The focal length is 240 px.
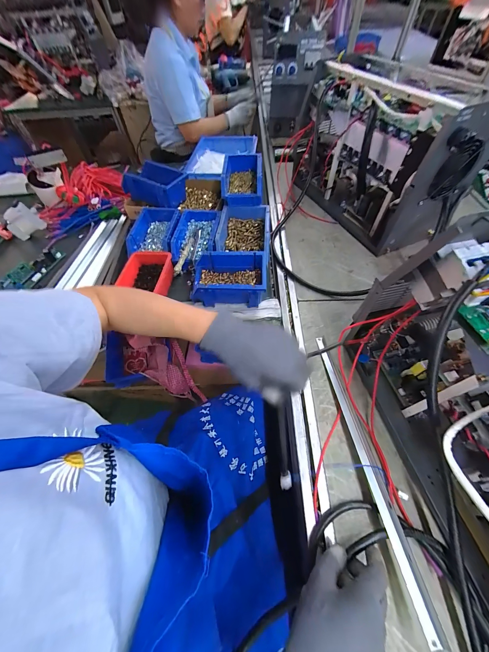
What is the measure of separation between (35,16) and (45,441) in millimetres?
2514

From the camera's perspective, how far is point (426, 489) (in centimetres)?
36.2

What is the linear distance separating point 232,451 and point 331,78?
0.927 meters

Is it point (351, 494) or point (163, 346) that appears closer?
point (351, 494)

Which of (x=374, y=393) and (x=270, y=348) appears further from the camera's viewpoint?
(x=374, y=393)

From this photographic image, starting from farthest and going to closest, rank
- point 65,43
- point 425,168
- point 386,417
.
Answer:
point 65,43 → point 425,168 → point 386,417

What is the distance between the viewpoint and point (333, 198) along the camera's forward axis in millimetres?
784

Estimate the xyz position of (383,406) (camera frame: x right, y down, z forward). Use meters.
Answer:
(0.247, 0.144, 0.426)

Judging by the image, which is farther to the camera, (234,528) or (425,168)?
(425,168)

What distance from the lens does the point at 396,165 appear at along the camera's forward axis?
55.0cm

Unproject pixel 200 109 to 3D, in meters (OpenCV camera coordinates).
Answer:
(-0.204, -1.017, 1.125)

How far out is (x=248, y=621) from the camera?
0.332 m

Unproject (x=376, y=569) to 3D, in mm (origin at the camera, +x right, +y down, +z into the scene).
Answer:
(149, 275, 270)

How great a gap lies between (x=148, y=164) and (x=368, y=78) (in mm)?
570

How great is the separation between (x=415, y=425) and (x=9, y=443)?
0.514m

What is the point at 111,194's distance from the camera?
0.762 meters

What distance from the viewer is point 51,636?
0.117 m

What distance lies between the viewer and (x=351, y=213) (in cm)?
72.7

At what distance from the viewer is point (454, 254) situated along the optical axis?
0.267 m

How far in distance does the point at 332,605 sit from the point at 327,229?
75.6cm

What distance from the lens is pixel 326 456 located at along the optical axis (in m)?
0.391

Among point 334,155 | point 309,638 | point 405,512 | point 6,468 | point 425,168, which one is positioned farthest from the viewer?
point 334,155

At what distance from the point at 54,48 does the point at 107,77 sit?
0.512 metres
